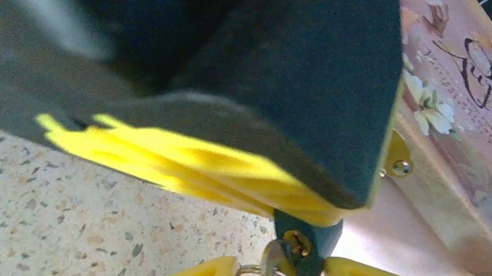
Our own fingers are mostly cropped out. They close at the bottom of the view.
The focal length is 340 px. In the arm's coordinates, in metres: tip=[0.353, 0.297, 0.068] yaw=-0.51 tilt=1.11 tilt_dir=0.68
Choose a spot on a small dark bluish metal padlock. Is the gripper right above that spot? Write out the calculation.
Small dark bluish metal padlock: at (311, 242)
Going straight down, the gripper lands at: (280, 274)
Error right in the picture ≈ -0.002 m
Error up in the picture ≈ 0.006 m
Picture right, in the arm's axes = (cos(yaw), sin(yaw)) = (cos(-0.51), sin(-0.51)) = (0.873, -0.488)
Picture up, in the arm's axes = (-sin(yaw), cos(yaw)) = (0.488, 0.873)
Move = error right · picture right + error up · picture up = -0.002 · (0.873, -0.488) + 0.006 · (0.488, 0.873) = (0.001, 0.006) m
Goal = tip + move = (0.353, 0.297) + (0.001, 0.006) = (0.354, 0.303) m
Length of the move = √(0.001² + 0.006²) = 0.006 m
Lined up (within 0.02 m)? 0.006 < 0.02, so yes
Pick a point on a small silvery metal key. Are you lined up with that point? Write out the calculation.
Small silvery metal key: at (280, 271)
Going straight down, the gripper lands at: (280, 274)
Error right in the picture ≈ -0.008 m
Error up in the picture ≈ -0.001 m
Picture right, in the arm's axes = (cos(yaw), sin(yaw)) = (cos(-0.51), sin(-0.51)) = (0.873, -0.488)
Picture up, in the arm's axes = (-sin(yaw), cos(yaw)) = (0.488, 0.873)
Move = error right · picture right + error up · picture up = -0.008 · (0.873, -0.488) + (-0.001) · (0.488, 0.873) = (-0.007, 0.003) m
Goal = tip + move = (0.353, 0.297) + (-0.007, 0.003) = (0.346, 0.300) m
Length of the move = √((-0.007)² + 0.003²) = 0.008 m
Lined up (within 0.02 m)? 0.008 < 0.02, so yes
